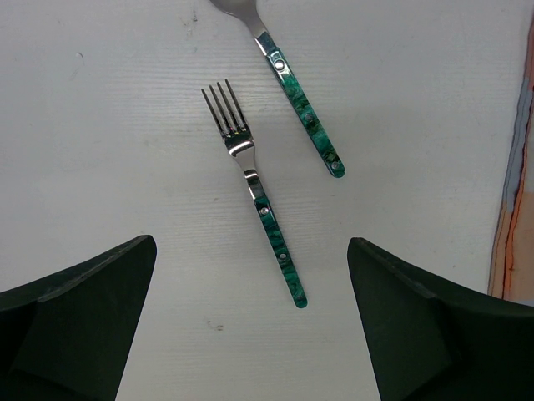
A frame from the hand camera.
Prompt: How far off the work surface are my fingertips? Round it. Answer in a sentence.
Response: The drop is 0.14 m.

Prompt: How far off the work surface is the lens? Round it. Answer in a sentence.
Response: The camera is at 0.28 m.

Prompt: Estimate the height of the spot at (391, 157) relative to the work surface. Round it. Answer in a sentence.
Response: Its height is 0.00 m.

